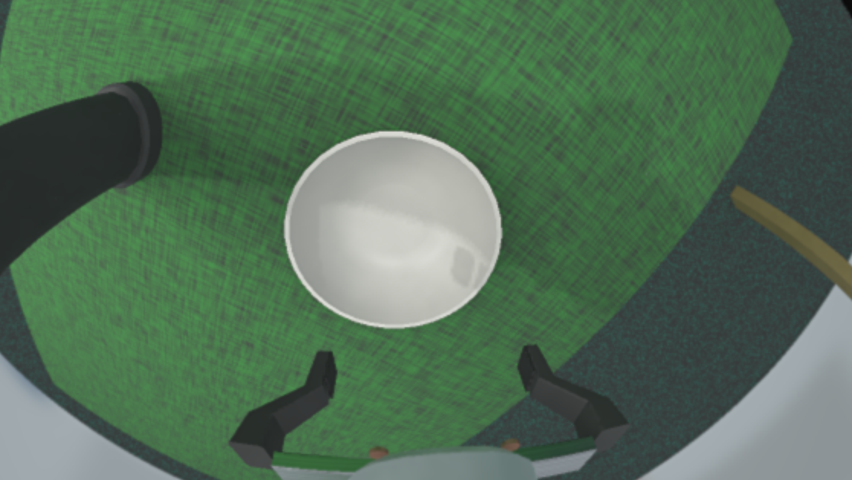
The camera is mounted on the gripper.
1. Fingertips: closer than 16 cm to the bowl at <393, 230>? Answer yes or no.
yes
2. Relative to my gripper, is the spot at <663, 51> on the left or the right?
right
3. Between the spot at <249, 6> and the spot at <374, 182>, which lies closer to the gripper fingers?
the spot at <374, 182>
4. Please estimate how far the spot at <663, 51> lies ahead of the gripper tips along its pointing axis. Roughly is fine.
13 cm
